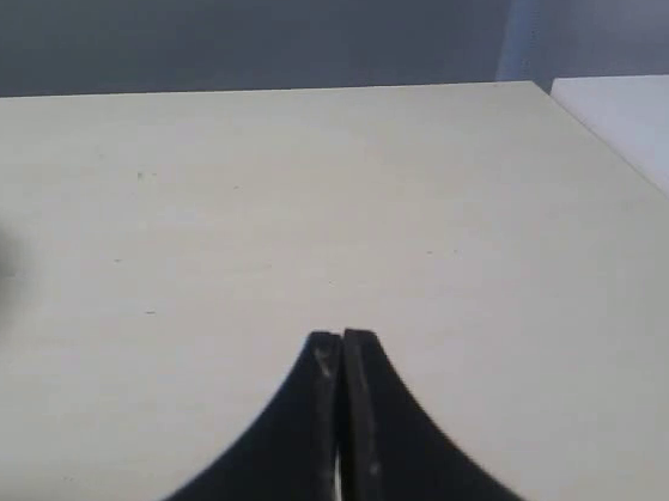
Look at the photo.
1. From where this photo was taken, how far away is pixel (126, 378) (m)? A rough figure will do. Reply in plain English.
Measured from the camera, pixel (126, 378) is 0.33 m away.
2. From where this photo was taken, how far away is pixel (368, 356) (m)? A rough figure will do. Reply in plain English.
Measured from the camera, pixel (368, 356) is 0.10 m away.
3. From where this photo was taken, how far away is pixel (344, 281) (m)? A rough figure will do. Reply in plain English.
Measured from the camera, pixel (344, 281) is 0.40 m away.
4. From where this photo was taken, how far away is pixel (271, 244) (m)? A rough figure will do. Reply in plain English.
Measured from the camera, pixel (271, 244) is 0.43 m away.
5. From where this photo was taken, how far away is pixel (75, 6) (m)? A rough figure will do. Reply in plain English.
Measured from the camera, pixel (75, 6) is 0.74 m away.
6. From where this photo was taken, how far away is pixel (455, 32) (m)? A rough figure will do. Reply in plain English.
Measured from the camera, pixel (455, 32) is 0.79 m away.
7. Camera-to-pixel (170, 371) range (m)? A rough figure will do. Reply in plain English.
From where the picture was taken, pixel (170, 371) is about 0.34 m away.
8. Between pixel (271, 244) and pixel (75, 6), how far is it (m)? A rough figure will do. Reply in plain English.
The 3D distance between pixel (75, 6) and pixel (271, 244) comes to 0.52 m.
